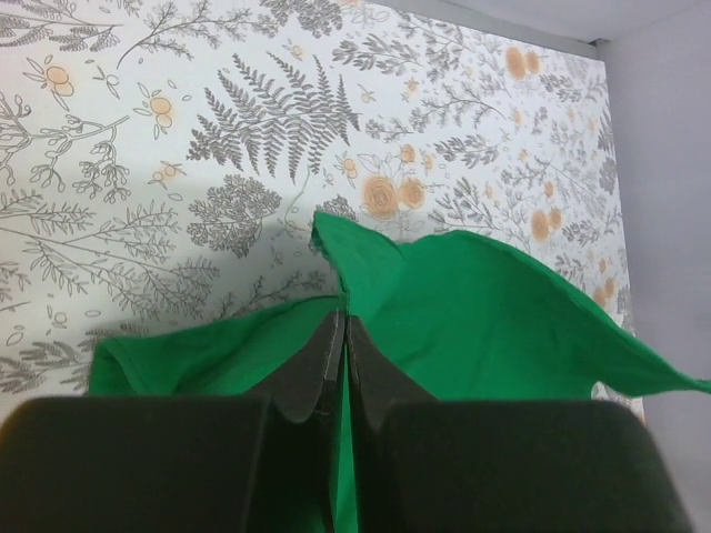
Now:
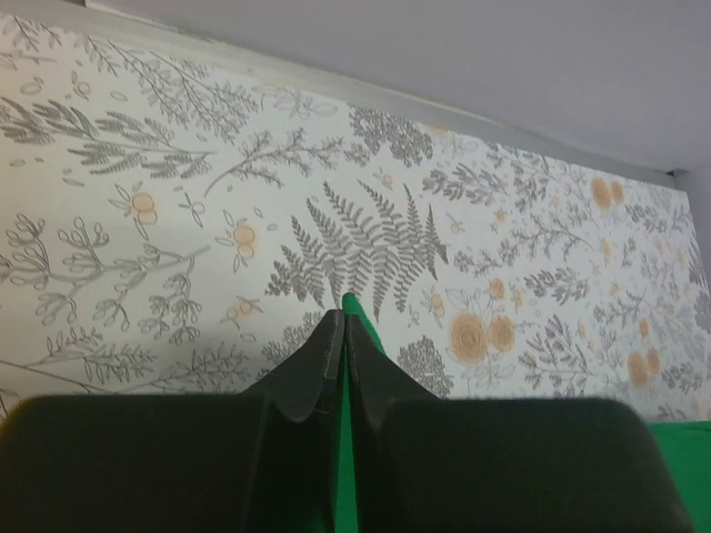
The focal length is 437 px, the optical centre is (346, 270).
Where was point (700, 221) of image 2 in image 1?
[615, 91]
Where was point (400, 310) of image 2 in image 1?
[315, 172]
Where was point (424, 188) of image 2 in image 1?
[335, 58]
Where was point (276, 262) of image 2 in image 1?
[194, 130]
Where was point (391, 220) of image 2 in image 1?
[302, 90]
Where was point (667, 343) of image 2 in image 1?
[570, 203]
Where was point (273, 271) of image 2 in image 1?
[192, 138]
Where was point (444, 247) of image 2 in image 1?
[356, 115]
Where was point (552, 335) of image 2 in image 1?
[460, 195]
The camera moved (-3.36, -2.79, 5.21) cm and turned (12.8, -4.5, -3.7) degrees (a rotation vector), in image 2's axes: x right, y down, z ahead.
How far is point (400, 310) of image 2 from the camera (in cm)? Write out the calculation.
Same point in image 1: (315, 172)
Lens distortion: small
Corrected for the turn = (315, 172) rotated by (-12.8, 4.5, 3.7) degrees = (353, 271)
Shift in x = 353 - 400 = -47 px
Pixels from centre = 353 - 346 = 7 px
Depth = (focal length * move right - pixels from centre * move ahead) / shift = (437 * (-3.36) - 7 * 5.21) / (-47) = (-1468.32 - 36.47) / (-47) = -1504.79 / (-47) = 32.0 cm
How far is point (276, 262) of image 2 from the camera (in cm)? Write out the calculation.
Same point in image 1: (194, 130)
Lens distortion: small
Corrected for the turn = (194, 130) rotated by (-12.8, 4.5, 3.7) degrees = (243, 226)
Shift in y = 226 - 262 = -36 px
Pixels from centre = 226 - 270 = -44 px
Depth = (focal length * move down - pixels from centre * move ahead) / shift = (437 * (-2.79) - (-44) * 5.21) / (-36) = (-1219.23 - (-229.24)) / (-36) = -989.99 / (-36) = 27.5 cm
